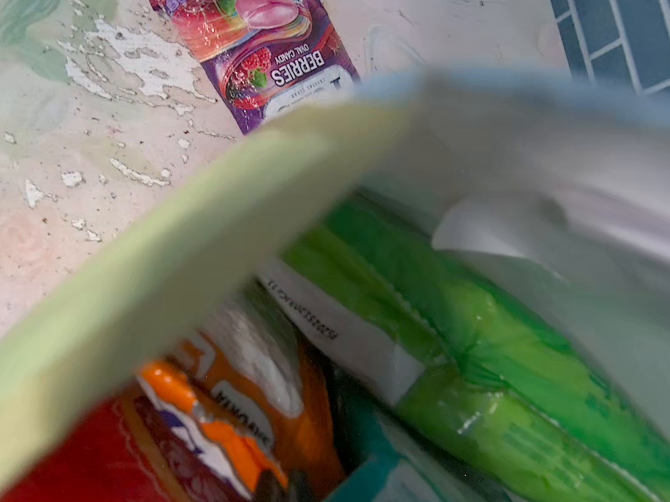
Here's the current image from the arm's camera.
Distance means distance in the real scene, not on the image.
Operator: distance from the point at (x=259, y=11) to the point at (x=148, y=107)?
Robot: 131 mm
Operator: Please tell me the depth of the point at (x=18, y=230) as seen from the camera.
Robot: 239 mm
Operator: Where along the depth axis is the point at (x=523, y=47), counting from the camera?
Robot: 550 mm
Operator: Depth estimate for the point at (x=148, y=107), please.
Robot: 293 mm
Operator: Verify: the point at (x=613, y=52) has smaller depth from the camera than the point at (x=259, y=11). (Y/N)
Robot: N
